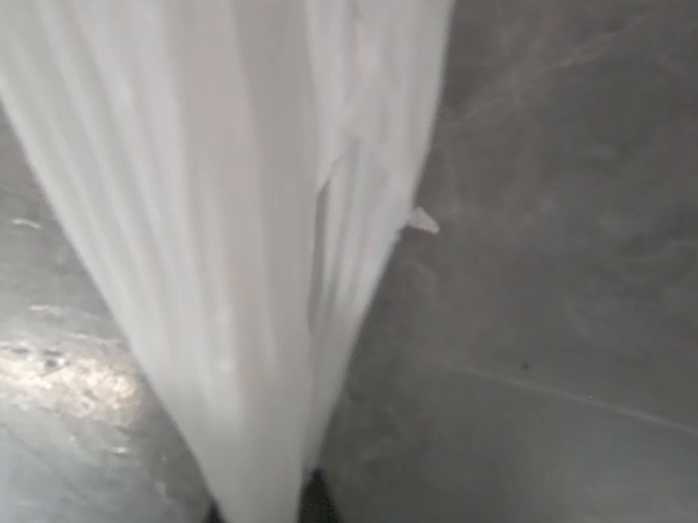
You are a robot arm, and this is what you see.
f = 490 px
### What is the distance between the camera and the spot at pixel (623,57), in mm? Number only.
96

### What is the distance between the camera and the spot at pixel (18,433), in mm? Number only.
89

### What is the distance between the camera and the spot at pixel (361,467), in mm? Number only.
103

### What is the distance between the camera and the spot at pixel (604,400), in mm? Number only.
109

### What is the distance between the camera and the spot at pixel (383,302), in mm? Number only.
97

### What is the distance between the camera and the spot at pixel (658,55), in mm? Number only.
98

